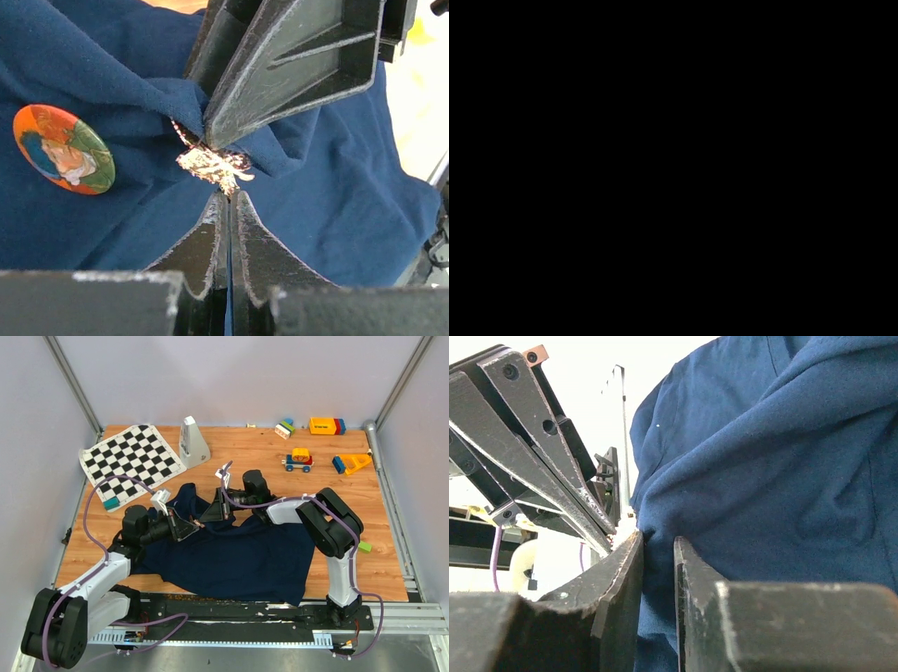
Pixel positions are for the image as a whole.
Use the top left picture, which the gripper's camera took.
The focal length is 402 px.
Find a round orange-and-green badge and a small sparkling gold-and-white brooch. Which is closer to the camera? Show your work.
Round orange-and-green badge: pixel (63, 149), depth ≈ 16.5 cm
Small sparkling gold-and-white brooch: pixel (213, 162), depth ≈ 14.5 cm
Comparison: 14.5 < 16.5
Closer to the camera: small sparkling gold-and-white brooch
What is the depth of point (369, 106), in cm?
44.1
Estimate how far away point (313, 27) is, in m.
0.15
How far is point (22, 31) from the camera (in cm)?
14.4
